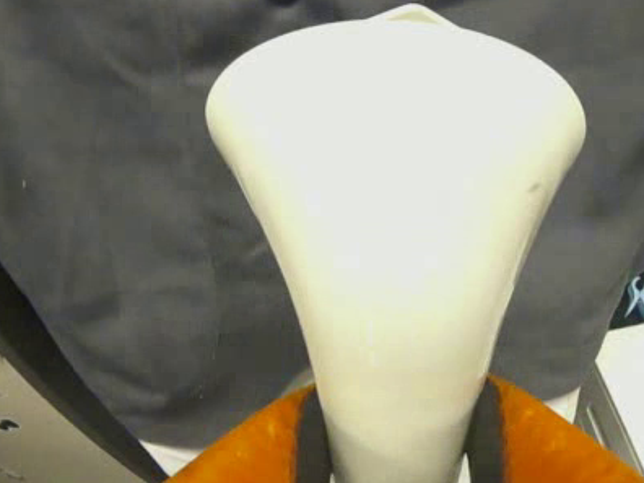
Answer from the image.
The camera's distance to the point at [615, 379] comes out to 0.667 m.
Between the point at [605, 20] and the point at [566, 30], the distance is 0.024 m.
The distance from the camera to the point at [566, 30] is 0.215 m.
